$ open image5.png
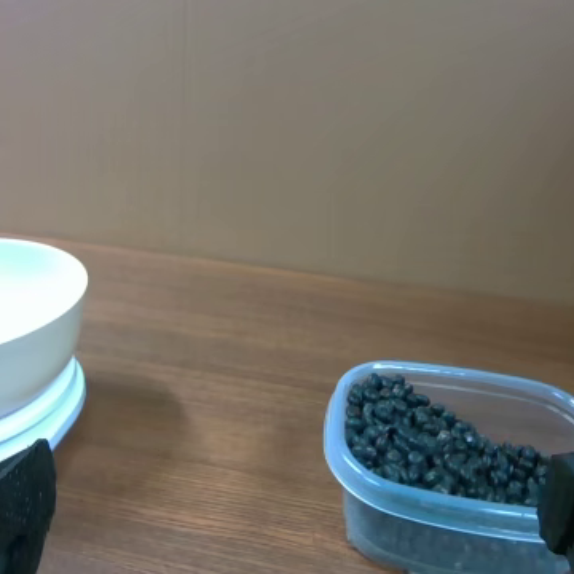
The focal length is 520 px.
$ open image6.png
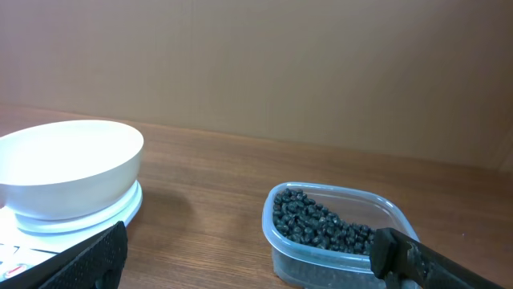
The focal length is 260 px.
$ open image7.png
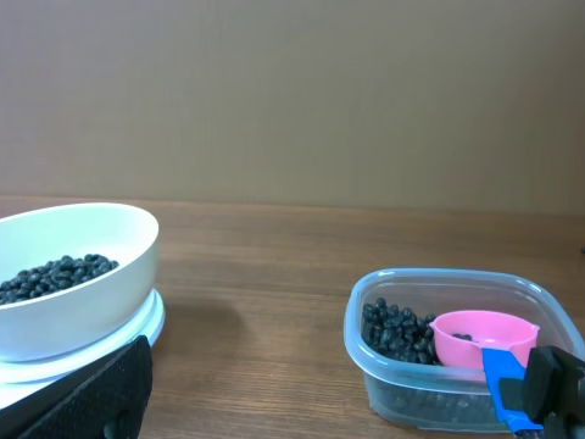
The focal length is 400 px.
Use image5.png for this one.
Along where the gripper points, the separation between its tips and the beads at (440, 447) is 15.4 cm.
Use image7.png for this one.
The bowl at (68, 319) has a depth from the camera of 26.7 cm.
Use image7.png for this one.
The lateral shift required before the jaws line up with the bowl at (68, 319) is 18.9 cm left.
